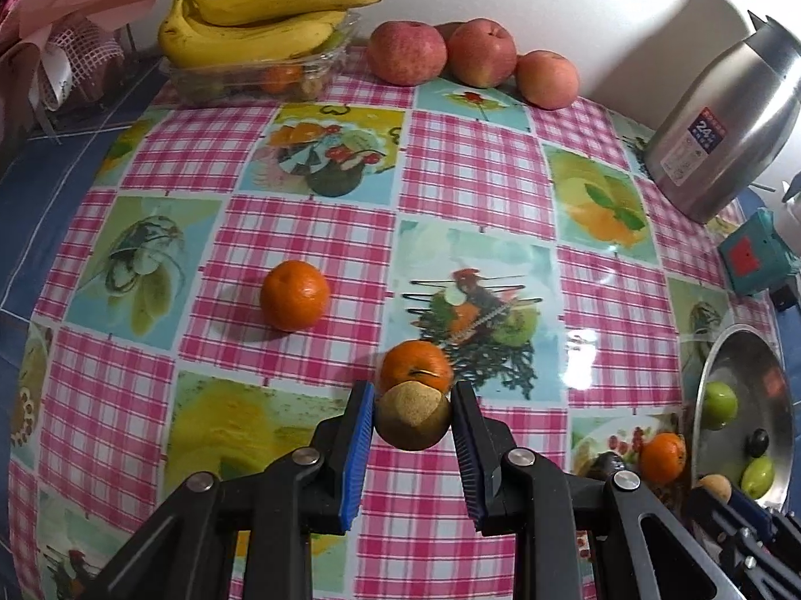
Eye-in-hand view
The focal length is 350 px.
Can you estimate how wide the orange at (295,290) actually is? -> 3.7 cm
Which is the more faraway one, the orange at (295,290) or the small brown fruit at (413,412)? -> the orange
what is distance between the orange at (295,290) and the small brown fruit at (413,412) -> 9.9 cm
